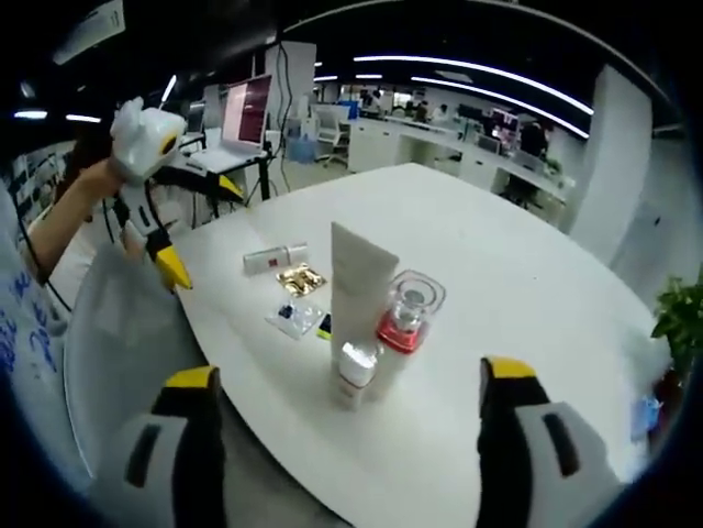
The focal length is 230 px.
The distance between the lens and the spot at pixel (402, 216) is 597 mm.
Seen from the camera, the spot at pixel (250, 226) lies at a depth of 518 mm.
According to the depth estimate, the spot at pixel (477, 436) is 189 mm from the camera.
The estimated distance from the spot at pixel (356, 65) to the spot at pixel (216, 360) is 6051 mm.
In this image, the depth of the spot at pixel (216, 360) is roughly 255 mm.
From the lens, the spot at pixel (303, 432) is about 200 mm away.
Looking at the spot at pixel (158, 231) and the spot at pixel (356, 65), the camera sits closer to the spot at pixel (158, 231).
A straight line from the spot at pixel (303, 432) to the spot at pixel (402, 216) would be 539 mm long.
